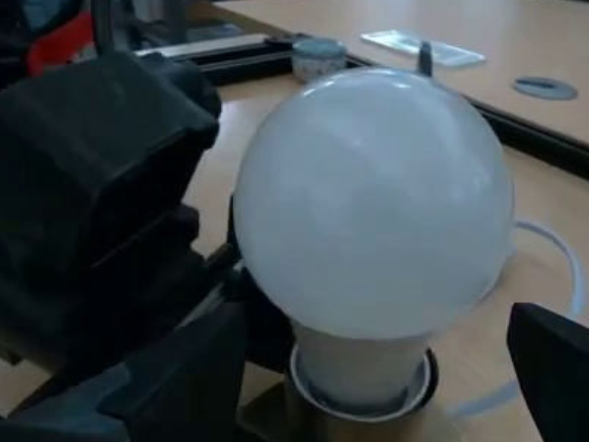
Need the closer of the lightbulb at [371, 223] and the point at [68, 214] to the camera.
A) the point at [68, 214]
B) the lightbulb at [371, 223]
B)
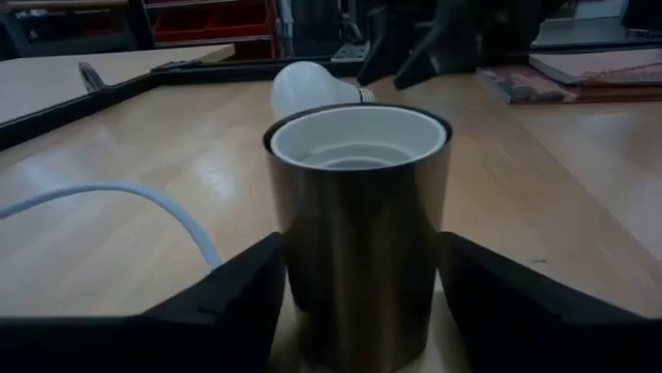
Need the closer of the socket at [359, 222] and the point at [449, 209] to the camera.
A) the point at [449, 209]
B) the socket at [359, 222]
B)
